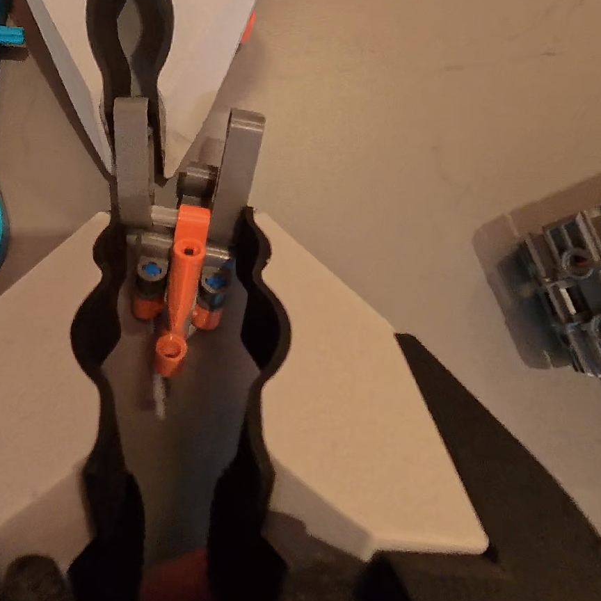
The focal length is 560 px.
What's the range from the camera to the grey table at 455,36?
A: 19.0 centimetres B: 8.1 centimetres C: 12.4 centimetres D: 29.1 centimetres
A

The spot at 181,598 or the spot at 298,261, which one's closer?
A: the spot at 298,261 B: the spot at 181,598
A

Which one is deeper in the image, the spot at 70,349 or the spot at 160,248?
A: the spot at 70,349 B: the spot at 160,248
B

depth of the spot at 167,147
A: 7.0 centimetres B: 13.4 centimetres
B

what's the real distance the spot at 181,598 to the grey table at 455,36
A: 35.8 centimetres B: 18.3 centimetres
B

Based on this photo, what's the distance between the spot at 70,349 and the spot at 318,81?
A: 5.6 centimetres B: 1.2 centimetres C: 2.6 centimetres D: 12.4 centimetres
D

